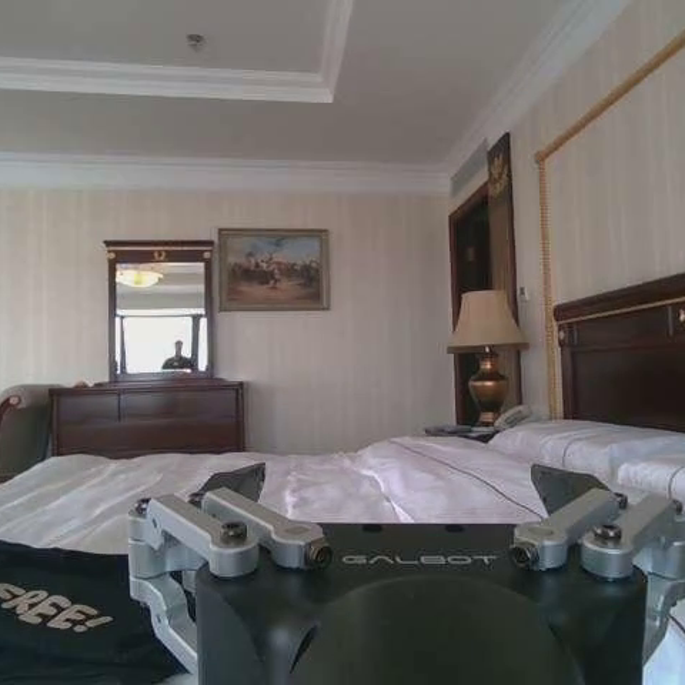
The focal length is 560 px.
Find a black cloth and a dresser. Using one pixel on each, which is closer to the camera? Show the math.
Black cloth: pixel (13, 612), depth ≈ 68.0 cm
Dresser: pixel (194, 414), depth ≈ 345.3 cm
Depths: 68.0 < 345.3
Closer: black cloth
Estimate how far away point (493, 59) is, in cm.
285.7
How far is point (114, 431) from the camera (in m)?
3.37
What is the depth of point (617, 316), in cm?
213.0
